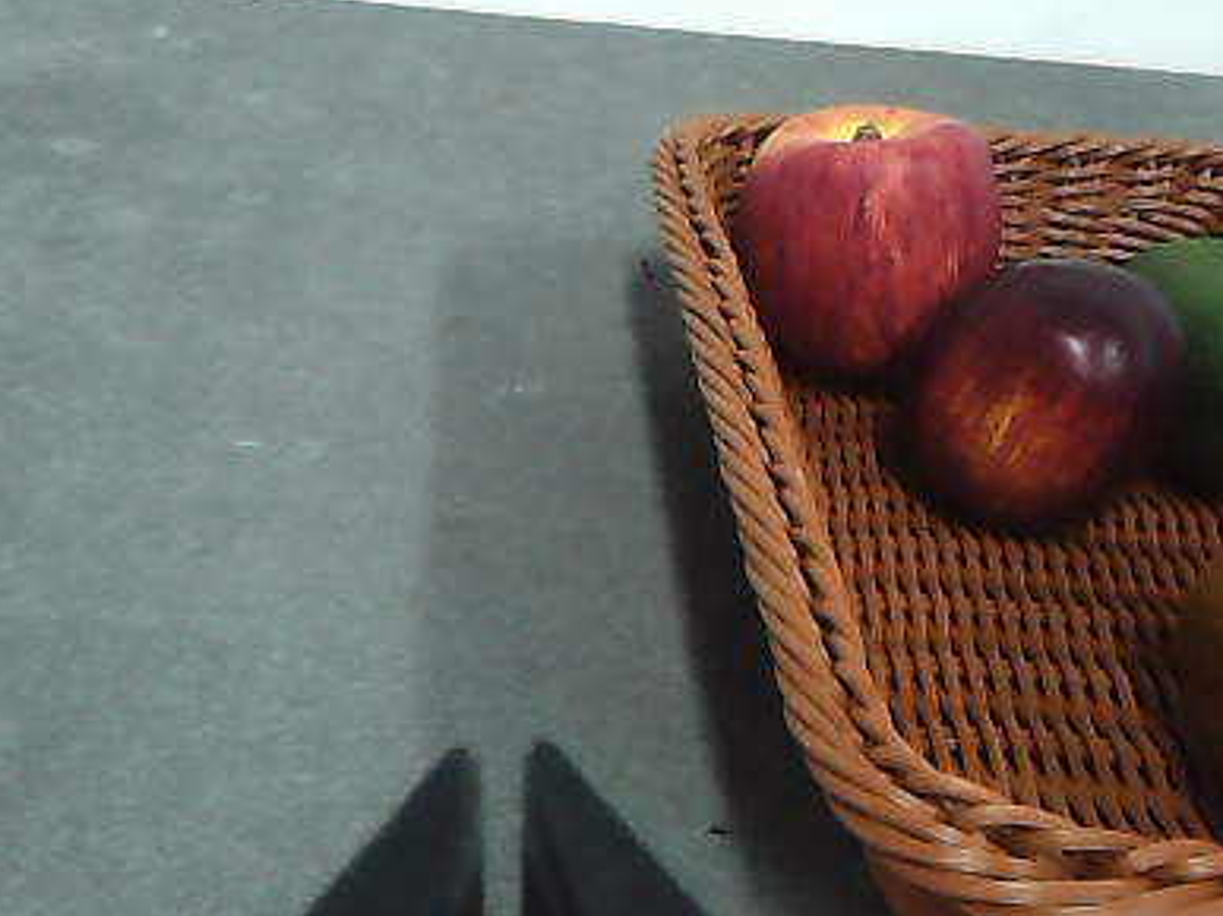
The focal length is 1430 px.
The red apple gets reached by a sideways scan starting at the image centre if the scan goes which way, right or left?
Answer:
Right.
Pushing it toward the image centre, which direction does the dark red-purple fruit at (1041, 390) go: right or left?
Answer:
Left.
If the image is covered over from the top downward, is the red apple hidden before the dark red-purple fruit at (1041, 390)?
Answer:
Yes.
